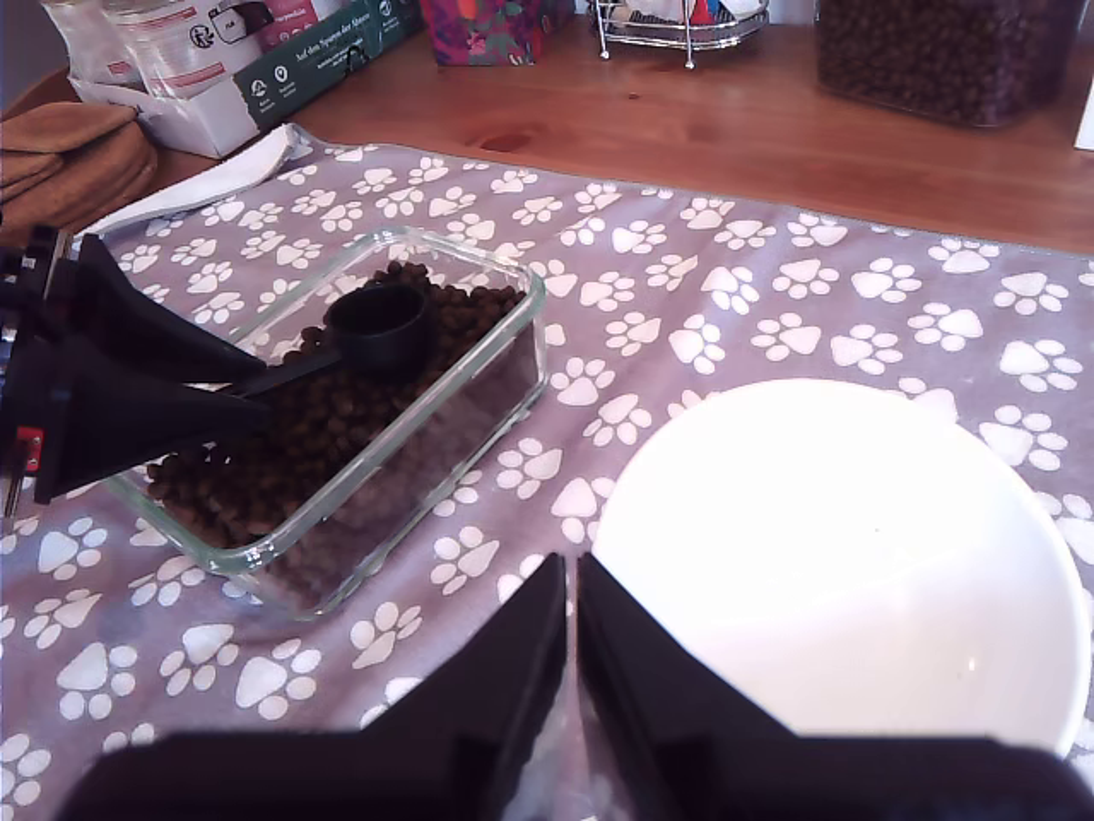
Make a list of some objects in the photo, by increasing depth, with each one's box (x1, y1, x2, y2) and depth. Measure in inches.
white bowl: [595, 380, 1091, 754]; 9.8 in
clear container of kibble: [109, 227, 547, 619]; 11.7 in
brown kibble: [333, 393, 356, 417]; 13.9 in
clear container of kibble: [815, 0, 1087, 127]; 18.1 in
white lidded jar: [104, 0, 272, 99]; 23.4 in
white lidded jar: [41, 0, 140, 86]; 25.0 in
cardboard tray: [70, 0, 422, 159]; 25.2 in

